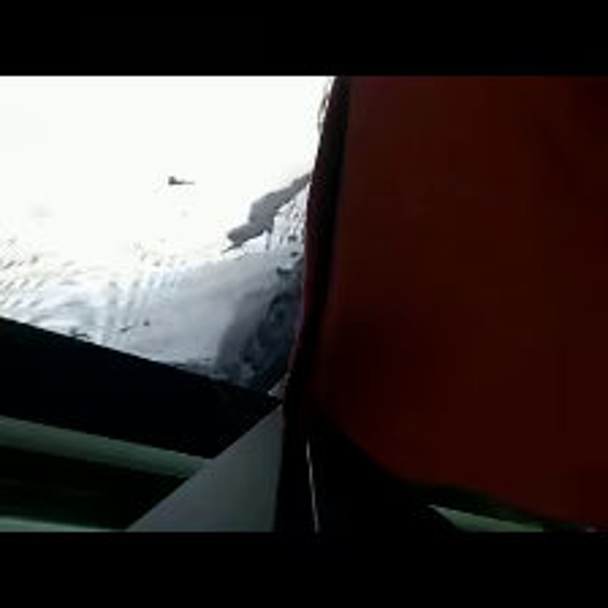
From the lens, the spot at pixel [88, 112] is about 0.252 meters away.
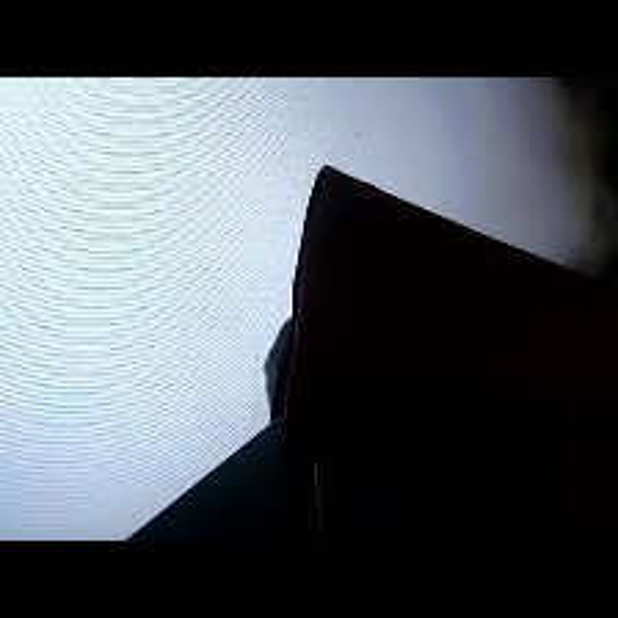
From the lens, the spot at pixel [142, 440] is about 0.276 meters away.
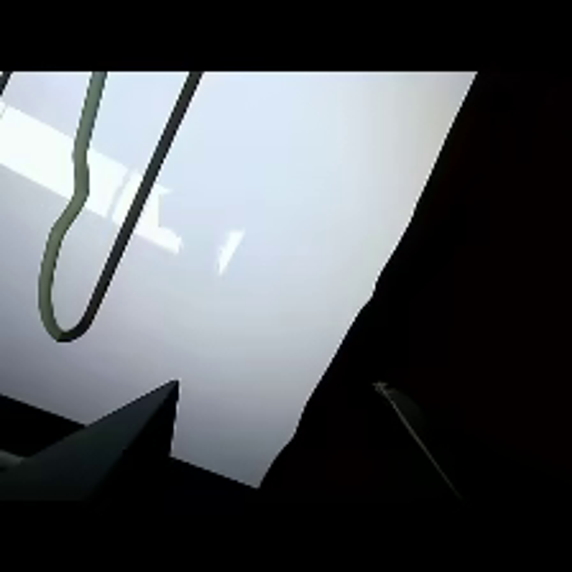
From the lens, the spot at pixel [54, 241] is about 0.431 meters away.
